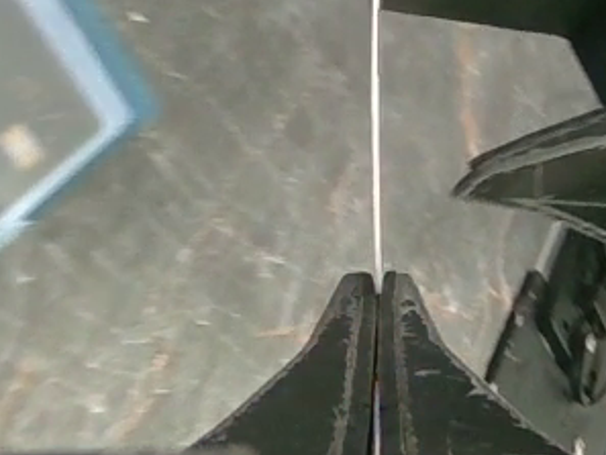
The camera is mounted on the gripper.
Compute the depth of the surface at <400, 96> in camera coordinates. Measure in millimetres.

388

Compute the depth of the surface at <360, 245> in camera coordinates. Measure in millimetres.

353

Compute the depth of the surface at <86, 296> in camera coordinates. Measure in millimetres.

259

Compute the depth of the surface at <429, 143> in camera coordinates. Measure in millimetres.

400

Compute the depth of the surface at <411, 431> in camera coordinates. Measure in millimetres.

83

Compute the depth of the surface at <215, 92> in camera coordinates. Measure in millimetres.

305

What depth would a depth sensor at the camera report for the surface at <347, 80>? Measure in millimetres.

361

